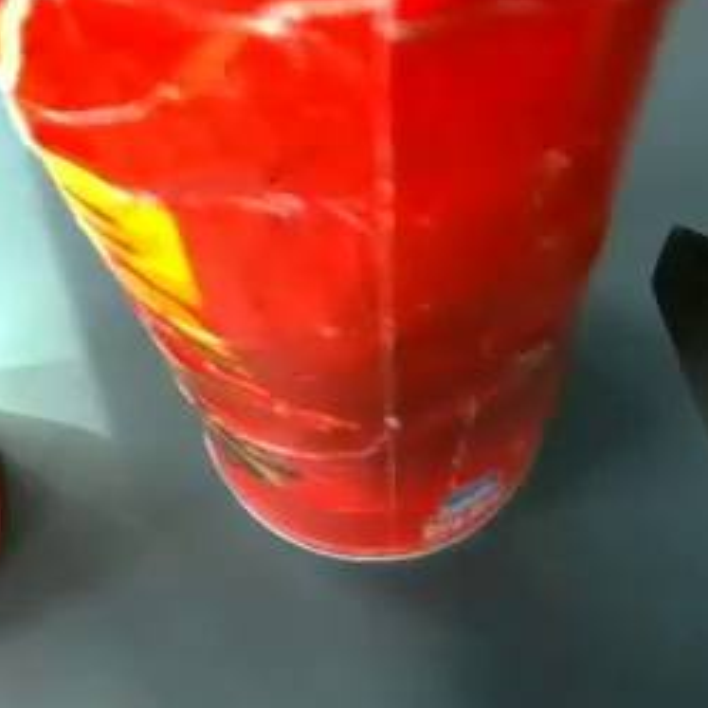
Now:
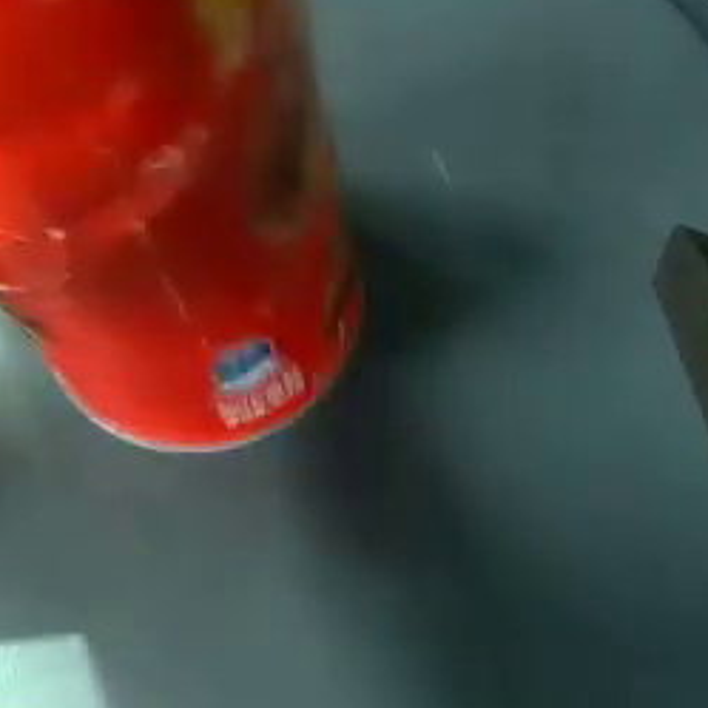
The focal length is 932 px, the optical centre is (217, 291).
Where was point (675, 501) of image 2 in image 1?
out of view
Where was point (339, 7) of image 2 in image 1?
hidden
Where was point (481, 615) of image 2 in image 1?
out of view
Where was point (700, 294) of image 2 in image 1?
on the gripper
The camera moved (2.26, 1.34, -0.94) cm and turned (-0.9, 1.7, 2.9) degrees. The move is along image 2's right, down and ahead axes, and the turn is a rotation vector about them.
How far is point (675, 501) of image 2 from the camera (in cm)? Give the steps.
Same point in image 1: out of view, so can't triangulate
Estimated depth ≈ 17.4 cm
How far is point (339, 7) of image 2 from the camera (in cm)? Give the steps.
Same point in image 1: hidden, so can't triangulate
Estimated depth ≈ 23.2 cm
